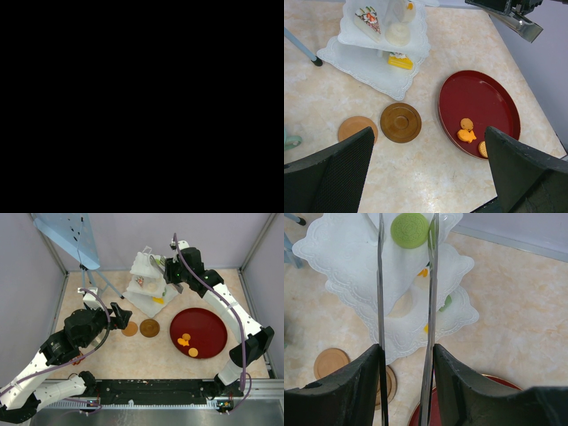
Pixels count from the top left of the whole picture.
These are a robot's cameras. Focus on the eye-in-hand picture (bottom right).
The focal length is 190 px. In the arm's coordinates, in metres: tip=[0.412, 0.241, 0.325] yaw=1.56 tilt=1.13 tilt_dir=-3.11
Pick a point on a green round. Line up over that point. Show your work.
Green round: at (409, 230)
Spot straight below the gripper: (422, 363)
Offset right in the picture ≈ -0.002 m
Offset up in the picture ≈ 0.134 m
Picture right, in the arm's axes = (cos(yaw), sin(yaw)) = (cos(1.56), sin(1.56)) = (0.011, 1.000)
Picture up, in the arm's axes = (-sin(yaw), cos(yaw)) = (-1.000, 0.011)
Move = offset right × picture right + offset up × picture up = -0.002 × (0.011, 1.000) + 0.134 × (-1.000, 0.011) = (-0.134, -0.001) m
Target = tip + move = (0.412, 0.241) + (-0.134, -0.001) = (0.278, 0.240) m
Distance to move = √((-0.134)² + (-0.001)²) = 0.134 m
Lined up before the move (within 0.02 m)? 0.134 ≥ 0.02, so no
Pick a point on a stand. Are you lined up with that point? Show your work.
Stand: at (343, 253)
Spot straight below the gripper: (422, 363)
Offset right in the picture ≈ -0.081 m
Offset up in the picture ≈ 0.117 m
Picture right, in the arm's axes = (cos(yaw), sin(yaw)) = (cos(1.56), sin(1.56)) = (0.011, 1.000)
Picture up, in the arm's axes = (-sin(yaw), cos(yaw)) = (-1.000, 0.011)
Move = offset right × picture right + offset up × picture up = -0.081 × (0.011, 1.000) + 0.117 × (-1.000, 0.011) = (-0.118, -0.080) m
Target = tip + move = (0.412, 0.241) + (-0.118, -0.080) = (0.294, 0.161) m
Distance to move = √((-0.118)² + (-0.080)²) = 0.143 m
Lined up (within 0.02 m)? 0.143 ≥ 0.02, so no
